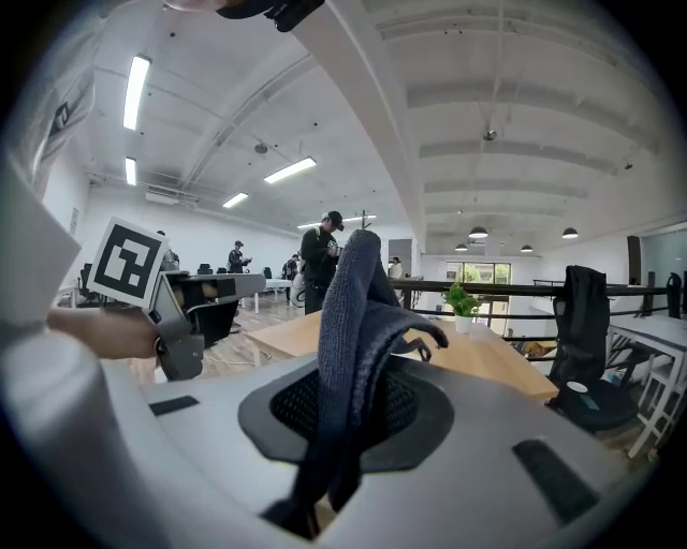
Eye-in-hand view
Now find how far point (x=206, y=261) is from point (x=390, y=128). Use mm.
My estimate is 6020 millimeters.
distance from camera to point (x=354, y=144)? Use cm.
The depth is 286.7 centimeters.
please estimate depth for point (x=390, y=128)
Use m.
I'd estimate 0.970 meters.
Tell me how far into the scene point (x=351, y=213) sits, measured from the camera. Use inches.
About 241.1 inches.
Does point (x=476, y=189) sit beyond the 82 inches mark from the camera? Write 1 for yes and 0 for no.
1
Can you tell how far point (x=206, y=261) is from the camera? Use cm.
Around 436.6 centimeters.
